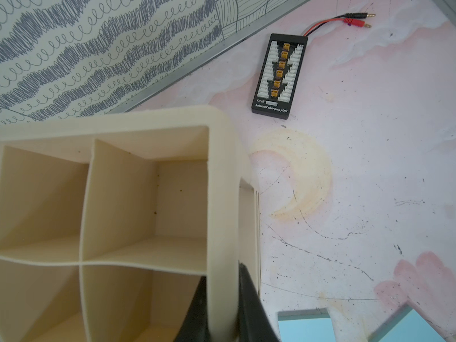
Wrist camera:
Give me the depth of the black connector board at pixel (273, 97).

about 34.7 centimeters

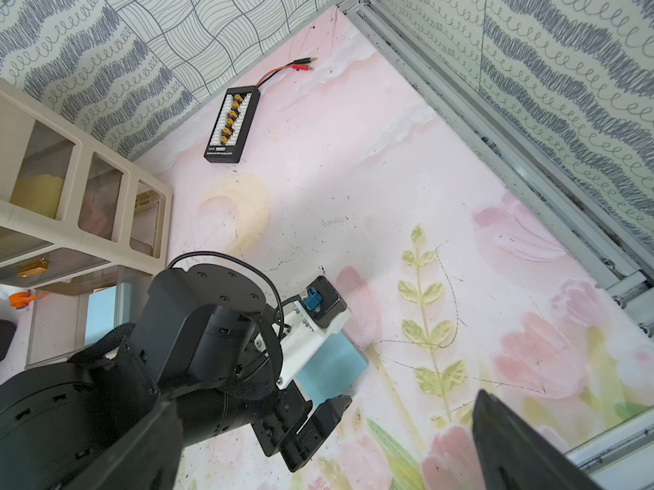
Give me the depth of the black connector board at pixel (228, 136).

about 55.0 centimeters

